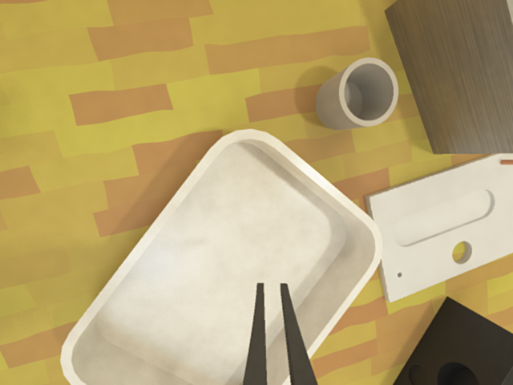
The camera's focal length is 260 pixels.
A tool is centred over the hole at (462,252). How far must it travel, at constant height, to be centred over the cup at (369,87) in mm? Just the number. 223
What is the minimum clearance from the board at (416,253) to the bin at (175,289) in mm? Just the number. 22
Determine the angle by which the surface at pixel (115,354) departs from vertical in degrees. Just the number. 0
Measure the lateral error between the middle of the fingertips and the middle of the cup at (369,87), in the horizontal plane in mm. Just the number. 159
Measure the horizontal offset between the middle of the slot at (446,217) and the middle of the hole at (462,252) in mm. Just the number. 50
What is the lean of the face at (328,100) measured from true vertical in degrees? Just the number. 2
